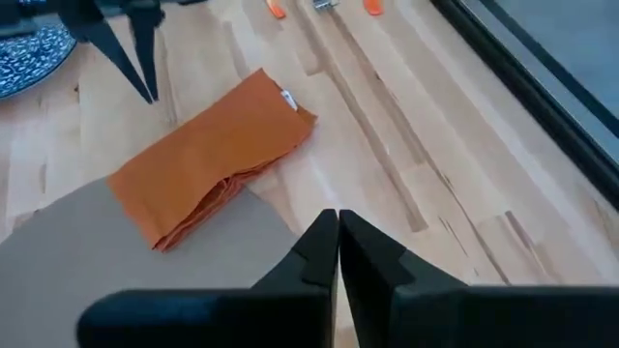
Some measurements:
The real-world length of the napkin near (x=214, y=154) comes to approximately 0.226 metres.
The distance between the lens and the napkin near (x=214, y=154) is 0.369 metres.
